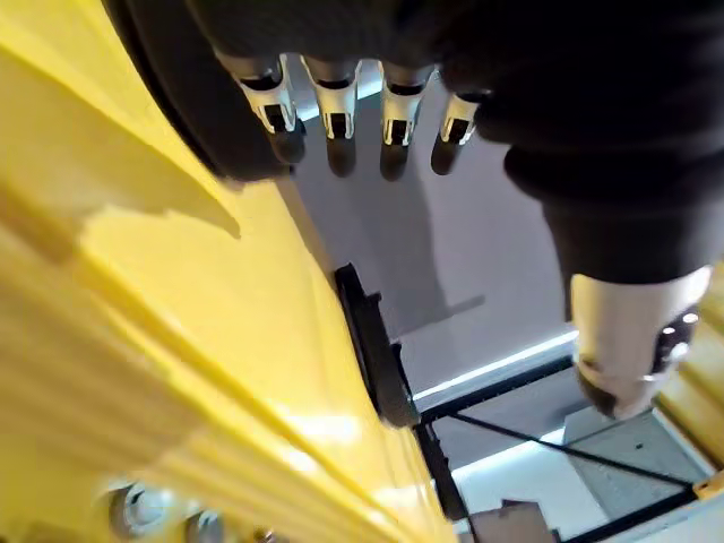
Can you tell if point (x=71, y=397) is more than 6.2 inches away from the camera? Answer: no
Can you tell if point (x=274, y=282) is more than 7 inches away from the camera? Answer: yes
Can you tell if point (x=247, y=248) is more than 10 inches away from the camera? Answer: no
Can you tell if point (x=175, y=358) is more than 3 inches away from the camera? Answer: yes
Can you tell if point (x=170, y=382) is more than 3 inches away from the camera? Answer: yes
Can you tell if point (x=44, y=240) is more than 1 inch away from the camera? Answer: yes
